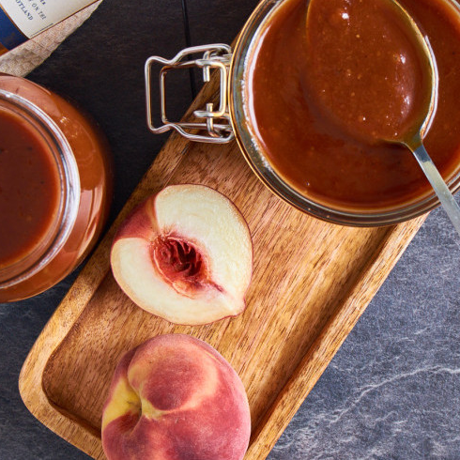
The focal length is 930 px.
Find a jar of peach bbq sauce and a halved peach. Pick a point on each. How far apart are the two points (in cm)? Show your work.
Jar of peach bbq sauce: at (321, 128), depth ≈ 34.4 cm
Halved peach: at (185, 255), depth ≈ 40.4 cm
Gap in the image plane ≈ 7.5 cm
Depth gap = 40.4 - 34.4 = 6.0 cm
Total distance = sqrt(gap in the image plane^2 + depth gap^2) = sqrt(7.5^2 + 6.0^2) = 9.6 cm
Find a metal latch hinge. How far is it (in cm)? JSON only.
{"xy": [209, 115], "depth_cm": 36.5}
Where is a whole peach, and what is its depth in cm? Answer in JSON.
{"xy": [176, 404], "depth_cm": 37.7}
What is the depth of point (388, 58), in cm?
34.2
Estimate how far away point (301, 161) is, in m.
0.351
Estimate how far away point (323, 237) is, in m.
0.416
